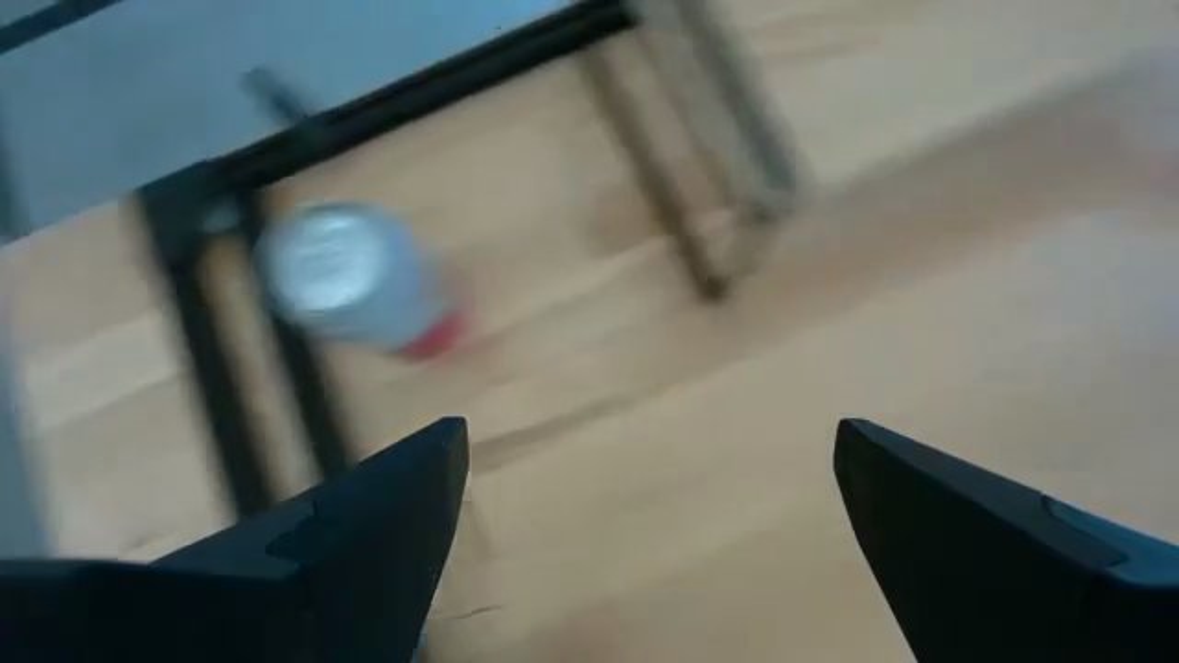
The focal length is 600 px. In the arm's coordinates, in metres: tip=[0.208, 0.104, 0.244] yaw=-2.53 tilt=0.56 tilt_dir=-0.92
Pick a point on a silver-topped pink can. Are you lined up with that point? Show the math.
Silver-topped pink can: pixel (341, 277)
Spot straight below the gripper: (624, 457)
Gap right in the picture ≈ -0.126 m
Gap up in the picture ≈ 0.077 m
Picture right, in the arm's axes = (cos(yaw), sin(yaw)) = (cos(-2.53), sin(-2.53)) = (-0.819, -0.574)
Picture up, in the arm's axes = (-sin(yaw), cos(yaw)) = (0.574, -0.819)
Move = gap right * picture right + gap up * picture up = -0.126 * (-0.819, -0.574) + 0.077 * (0.574, -0.819) = (0.147, 0.009) m
New position = tip + move = (0.208, 0.104) + (0.147, 0.009) = (0.355, 0.113) m
Length of the move = sqrt(0.147^2 + 0.009^2) = 0.147 m
Lined up (within 0.02 m)? 0.147 >= 0.02, so no
